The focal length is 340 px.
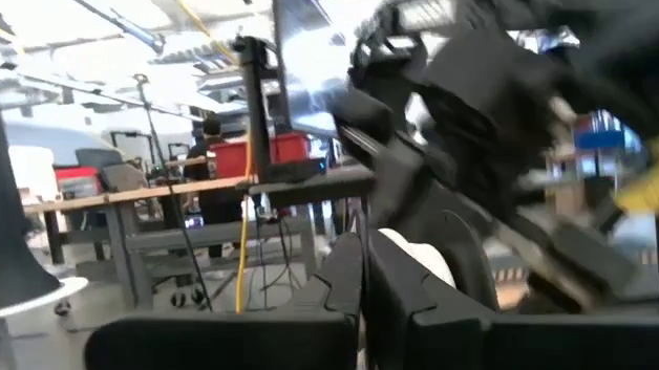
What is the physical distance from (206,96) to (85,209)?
11.234 feet

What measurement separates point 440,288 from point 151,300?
2.68 m

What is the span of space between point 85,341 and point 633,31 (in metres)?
3.02

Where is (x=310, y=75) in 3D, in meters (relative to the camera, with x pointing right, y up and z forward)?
(-0.053, 0.296, 0.925)

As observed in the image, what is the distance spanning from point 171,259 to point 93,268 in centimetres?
90.4

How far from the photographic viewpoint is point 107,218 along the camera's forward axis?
7.149 ft

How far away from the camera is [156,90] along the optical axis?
481.4 cm

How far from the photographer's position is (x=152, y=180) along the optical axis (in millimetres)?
2278

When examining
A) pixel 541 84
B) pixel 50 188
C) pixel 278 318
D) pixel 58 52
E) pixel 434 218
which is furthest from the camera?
pixel 58 52

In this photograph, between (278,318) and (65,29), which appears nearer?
(278,318)

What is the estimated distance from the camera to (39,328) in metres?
2.56

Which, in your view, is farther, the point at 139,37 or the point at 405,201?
the point at 139,37

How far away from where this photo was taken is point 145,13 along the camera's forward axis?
12.274 feet

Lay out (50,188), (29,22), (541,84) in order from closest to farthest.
(541,84) → (50,188) → (29,22)

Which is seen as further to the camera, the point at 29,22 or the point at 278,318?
the point at 29,22

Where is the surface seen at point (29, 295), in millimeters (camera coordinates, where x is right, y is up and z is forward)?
(-1160, -427, 1299)

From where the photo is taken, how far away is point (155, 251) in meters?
2.26

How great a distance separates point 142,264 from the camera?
2247mm

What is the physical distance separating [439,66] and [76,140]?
209.91 inches

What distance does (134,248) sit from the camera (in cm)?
215.1

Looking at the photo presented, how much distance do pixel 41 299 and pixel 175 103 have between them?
13.783 ft

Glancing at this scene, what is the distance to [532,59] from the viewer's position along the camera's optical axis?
0.14 metres

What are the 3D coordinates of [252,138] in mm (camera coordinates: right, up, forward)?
(-210, 126, 927)
